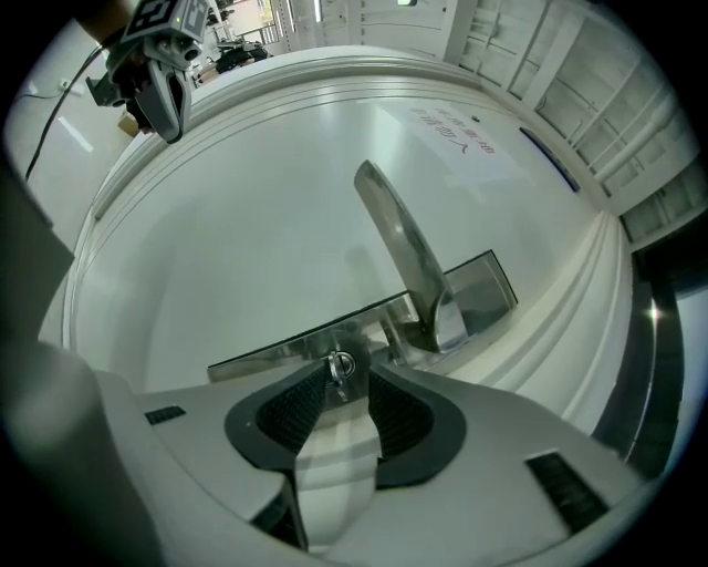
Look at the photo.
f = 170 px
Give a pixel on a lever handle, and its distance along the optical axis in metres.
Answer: (403, 249), 0.095 m
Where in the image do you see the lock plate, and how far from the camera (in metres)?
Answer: (266, 352), 0.134 m
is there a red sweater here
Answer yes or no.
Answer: no
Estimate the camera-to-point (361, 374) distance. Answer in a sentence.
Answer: That's 0.125 m.
